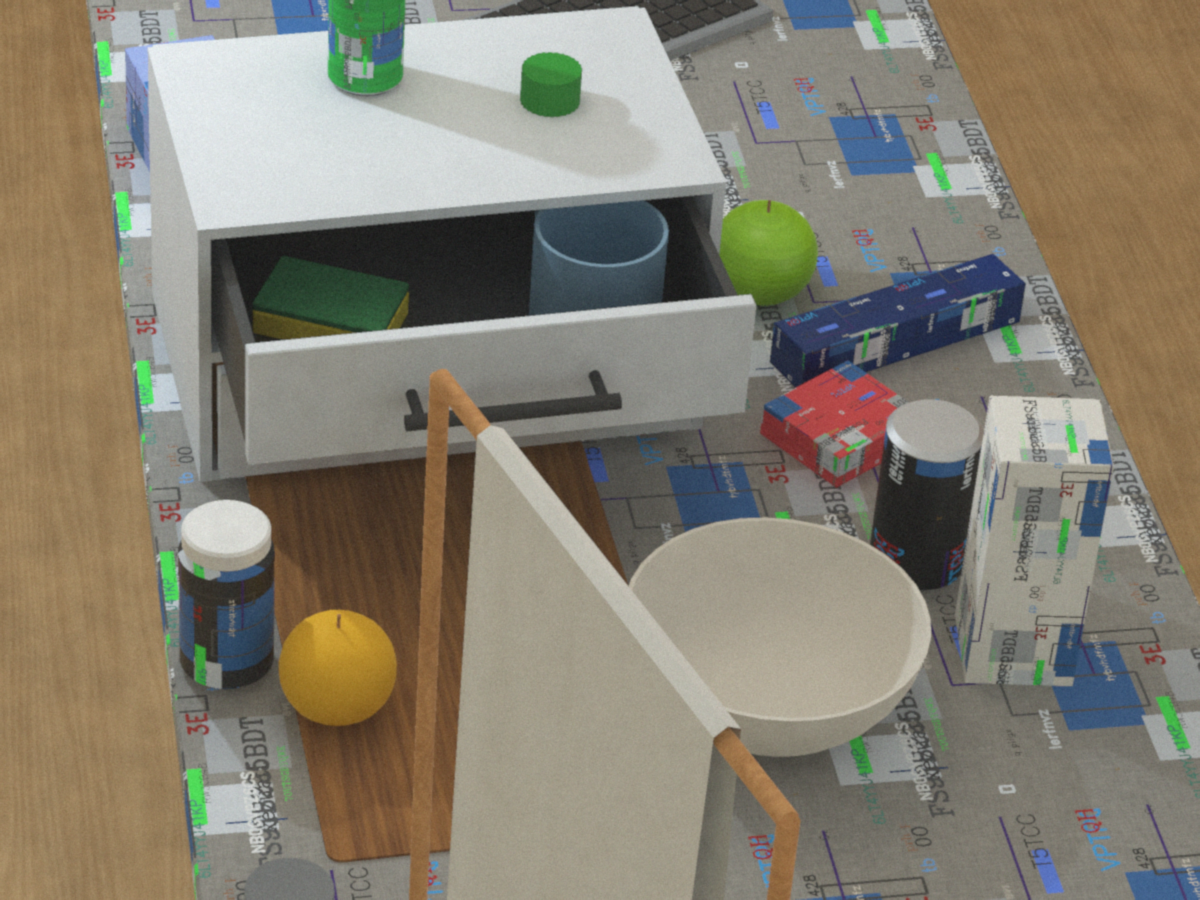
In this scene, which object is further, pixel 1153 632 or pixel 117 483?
pixel 117 483

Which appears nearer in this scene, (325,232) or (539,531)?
(539,531)

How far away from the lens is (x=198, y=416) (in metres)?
2.546

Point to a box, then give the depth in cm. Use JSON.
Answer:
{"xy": [1033, 540], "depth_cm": 238.4}

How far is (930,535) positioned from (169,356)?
0.579 metres

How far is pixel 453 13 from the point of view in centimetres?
307.3

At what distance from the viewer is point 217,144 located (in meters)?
2.523

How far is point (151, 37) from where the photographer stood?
3.017 metres

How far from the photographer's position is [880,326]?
2704mm

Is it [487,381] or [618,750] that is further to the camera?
[487,381]

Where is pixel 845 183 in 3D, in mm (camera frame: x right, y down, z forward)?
(193, -210, 2913)

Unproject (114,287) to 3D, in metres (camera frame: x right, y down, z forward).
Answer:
(-0.551, -0.184, 4.198)

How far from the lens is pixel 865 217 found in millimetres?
2878

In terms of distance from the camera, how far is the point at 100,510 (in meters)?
3.890

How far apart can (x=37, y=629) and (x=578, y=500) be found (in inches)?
50.80

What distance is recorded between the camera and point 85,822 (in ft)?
11.579

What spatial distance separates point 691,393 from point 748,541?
106mm

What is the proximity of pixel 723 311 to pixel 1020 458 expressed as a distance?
22.6 centimetres

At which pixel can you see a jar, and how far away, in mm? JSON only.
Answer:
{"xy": [226, 594], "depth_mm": 2354}
